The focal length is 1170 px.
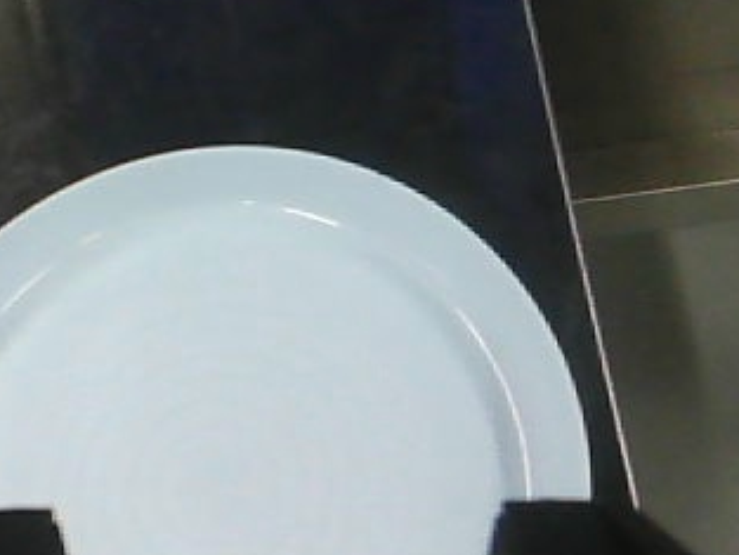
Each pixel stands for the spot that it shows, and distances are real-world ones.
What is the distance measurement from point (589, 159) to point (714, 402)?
425 mm

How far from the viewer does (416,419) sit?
30.7cm

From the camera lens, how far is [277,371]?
12.43 inches

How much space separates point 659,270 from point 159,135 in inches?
37.18

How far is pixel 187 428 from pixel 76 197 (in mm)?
74

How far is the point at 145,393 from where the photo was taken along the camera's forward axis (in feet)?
1.035

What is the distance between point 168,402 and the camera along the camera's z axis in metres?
0.313

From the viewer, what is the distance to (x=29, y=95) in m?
0.371

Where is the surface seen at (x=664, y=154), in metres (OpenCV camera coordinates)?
(0.201, -0.085, 0.831)

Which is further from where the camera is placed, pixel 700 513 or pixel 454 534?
pixel 700 513

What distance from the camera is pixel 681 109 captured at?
85.0 centimetres

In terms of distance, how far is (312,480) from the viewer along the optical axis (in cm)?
30.1

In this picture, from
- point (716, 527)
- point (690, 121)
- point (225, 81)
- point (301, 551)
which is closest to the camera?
point (301, 551)

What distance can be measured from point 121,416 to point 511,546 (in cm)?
22.4

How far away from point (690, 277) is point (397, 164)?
93.1 centimetres

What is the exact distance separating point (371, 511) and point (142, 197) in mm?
110

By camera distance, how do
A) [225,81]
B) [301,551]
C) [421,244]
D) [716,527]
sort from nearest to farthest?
[301,551], [421,244], [225,81], [716,527]

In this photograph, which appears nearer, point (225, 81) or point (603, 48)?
point (225, 81)

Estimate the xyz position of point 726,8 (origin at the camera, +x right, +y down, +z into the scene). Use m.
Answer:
(0.260, -0.199, 0.896)

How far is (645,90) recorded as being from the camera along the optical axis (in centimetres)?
86.2

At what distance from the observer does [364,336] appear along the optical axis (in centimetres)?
31.9

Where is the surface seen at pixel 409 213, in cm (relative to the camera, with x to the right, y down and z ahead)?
(1.1, -1.7, 31.9)

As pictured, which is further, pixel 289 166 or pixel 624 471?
pixel 289 166
